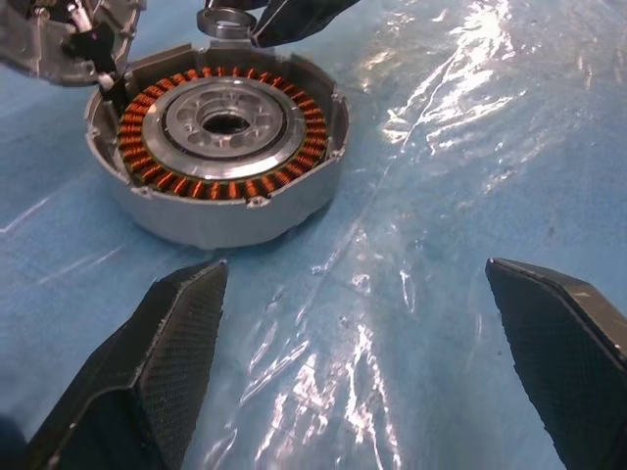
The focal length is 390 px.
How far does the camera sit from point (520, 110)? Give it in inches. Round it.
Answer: 9
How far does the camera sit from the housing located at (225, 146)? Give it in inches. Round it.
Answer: 5
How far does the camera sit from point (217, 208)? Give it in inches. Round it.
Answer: 5
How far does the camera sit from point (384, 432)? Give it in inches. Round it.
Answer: 4
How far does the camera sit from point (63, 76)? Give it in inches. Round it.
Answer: 5
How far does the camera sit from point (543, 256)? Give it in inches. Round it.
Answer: 6
